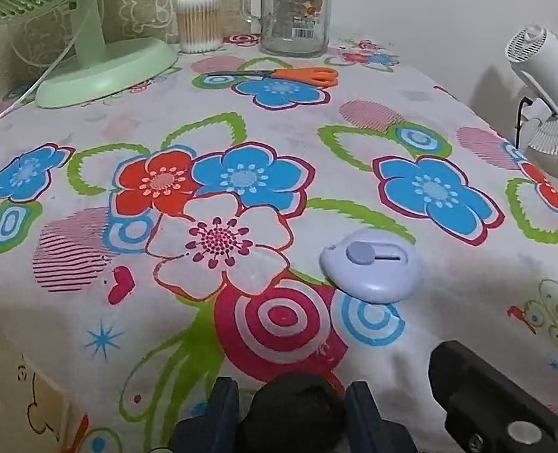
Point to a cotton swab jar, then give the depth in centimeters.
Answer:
(198, 24), 40.3 centimeters

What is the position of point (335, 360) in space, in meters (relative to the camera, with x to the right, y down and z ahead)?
(0.022, 0.050, 0.132)

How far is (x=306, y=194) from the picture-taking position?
20.4 centimetres

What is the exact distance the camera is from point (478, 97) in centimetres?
66.0

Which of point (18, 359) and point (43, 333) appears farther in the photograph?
point (43, 333)

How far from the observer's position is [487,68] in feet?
2.02

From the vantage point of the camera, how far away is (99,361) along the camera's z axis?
129 millimetres

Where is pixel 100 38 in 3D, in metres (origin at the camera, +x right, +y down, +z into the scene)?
(-0.201, -0.226, 0.353)

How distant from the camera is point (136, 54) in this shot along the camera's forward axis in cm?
36.9

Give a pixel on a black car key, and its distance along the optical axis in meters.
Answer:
(291, 424), 0.104 meters

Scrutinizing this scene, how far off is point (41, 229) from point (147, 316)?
10.3 cm

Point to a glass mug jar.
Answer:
(296, 0)

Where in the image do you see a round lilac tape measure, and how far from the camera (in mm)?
[372, 265], 154 mm

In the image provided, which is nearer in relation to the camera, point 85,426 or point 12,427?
point 12,427

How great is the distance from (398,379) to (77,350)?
13.1 cm

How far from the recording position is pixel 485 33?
1.831 feet

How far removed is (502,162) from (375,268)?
17.9 cm

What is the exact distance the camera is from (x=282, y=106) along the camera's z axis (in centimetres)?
29.0

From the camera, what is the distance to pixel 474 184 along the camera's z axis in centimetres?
22.2

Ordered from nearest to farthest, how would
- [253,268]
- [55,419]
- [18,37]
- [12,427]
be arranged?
[12,427]
[55,419]
[253,268]
[18,37]

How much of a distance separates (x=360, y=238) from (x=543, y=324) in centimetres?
10.2
